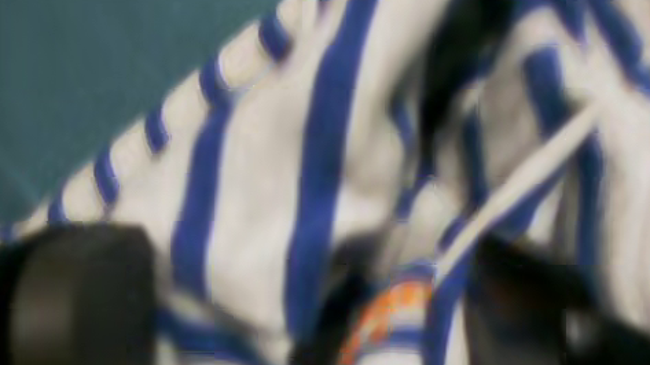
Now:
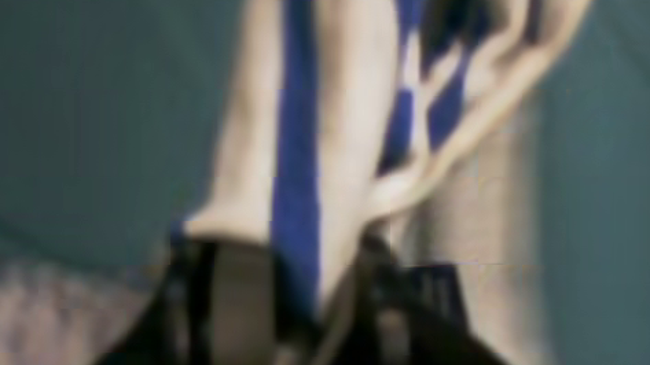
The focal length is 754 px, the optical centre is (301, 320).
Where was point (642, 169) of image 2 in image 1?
out of view
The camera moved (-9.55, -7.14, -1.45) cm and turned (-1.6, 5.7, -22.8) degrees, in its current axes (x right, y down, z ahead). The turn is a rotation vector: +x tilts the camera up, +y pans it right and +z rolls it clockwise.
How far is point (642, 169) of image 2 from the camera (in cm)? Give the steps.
Same point in image 1: out of view, so can't triangulate
Depth ≈ 21.1 cm
